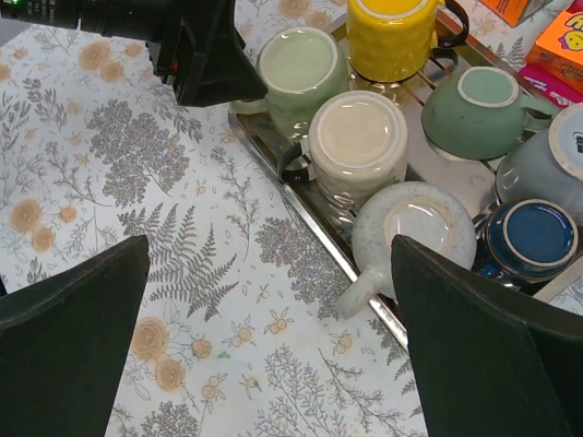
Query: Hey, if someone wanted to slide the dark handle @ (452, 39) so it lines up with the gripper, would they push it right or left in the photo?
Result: left
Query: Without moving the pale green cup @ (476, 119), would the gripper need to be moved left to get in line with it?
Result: No
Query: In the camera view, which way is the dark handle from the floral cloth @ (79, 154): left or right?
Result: right
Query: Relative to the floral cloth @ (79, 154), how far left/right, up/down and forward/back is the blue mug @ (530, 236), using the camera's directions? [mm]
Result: right 418, down 76 and back 202
